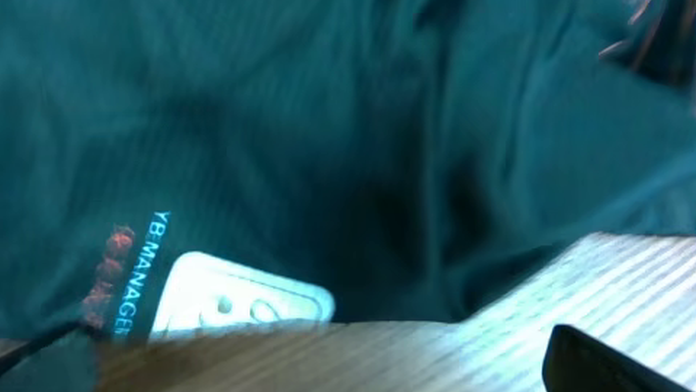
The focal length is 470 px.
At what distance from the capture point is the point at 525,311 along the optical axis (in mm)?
167

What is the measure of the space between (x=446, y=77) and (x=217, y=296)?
0.287 ft

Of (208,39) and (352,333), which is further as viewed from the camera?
(352,333)

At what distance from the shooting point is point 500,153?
144 mm

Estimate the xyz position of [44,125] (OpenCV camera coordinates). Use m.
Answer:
(-0.065, -0.015, 0.096)

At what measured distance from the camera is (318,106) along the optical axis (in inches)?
4.97

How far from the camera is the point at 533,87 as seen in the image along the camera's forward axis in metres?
0.152

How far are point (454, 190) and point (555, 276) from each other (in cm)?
6.3

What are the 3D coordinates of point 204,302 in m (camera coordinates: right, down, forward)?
(-0.034, 0.025, 0.111)

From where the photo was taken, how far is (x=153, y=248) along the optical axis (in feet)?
0.347

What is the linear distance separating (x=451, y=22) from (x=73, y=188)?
110 mm

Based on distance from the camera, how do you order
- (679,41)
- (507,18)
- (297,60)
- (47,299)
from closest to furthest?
(47,299), (297,60), (507,18), (679,41)

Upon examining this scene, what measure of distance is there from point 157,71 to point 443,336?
0.367ft

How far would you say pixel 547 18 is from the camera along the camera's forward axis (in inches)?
6.14

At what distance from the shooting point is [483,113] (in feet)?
0.467

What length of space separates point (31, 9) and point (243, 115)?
50 mm

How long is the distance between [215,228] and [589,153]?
12.2 cm

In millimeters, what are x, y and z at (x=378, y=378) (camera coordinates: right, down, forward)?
(9, 52, 138)

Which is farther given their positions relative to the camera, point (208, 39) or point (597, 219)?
point (597, 219)

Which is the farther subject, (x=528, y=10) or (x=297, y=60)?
(x=528, y=10)

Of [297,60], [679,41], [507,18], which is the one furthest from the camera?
[679,41]

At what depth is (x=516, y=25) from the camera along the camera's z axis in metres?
0.149

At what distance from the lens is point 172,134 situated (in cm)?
10.9
